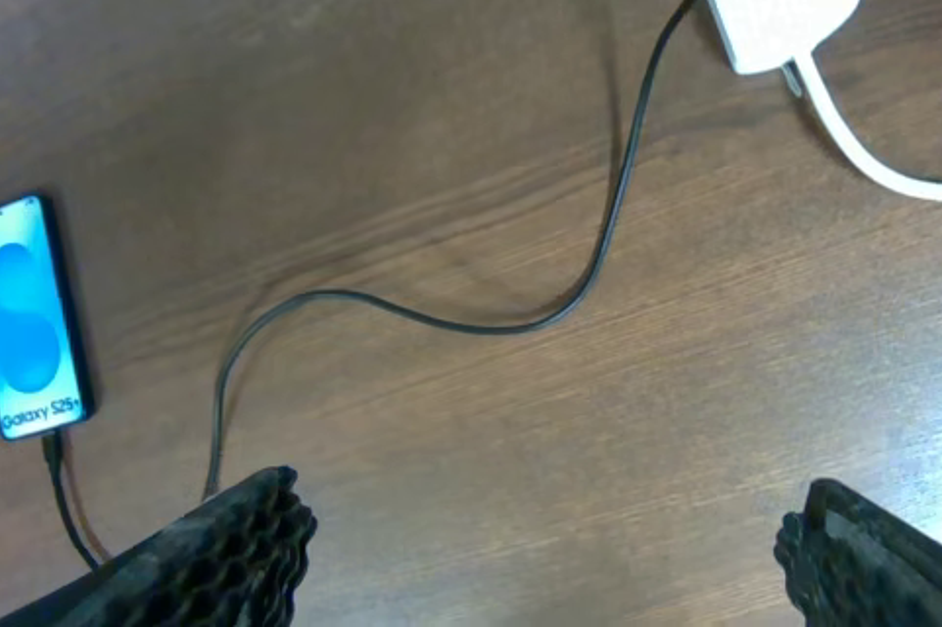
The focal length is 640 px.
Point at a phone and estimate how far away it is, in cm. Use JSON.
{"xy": [36, 359], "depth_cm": 42.5}
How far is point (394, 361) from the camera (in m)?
0.377
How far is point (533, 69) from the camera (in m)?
0.365
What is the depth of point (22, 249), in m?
0.430
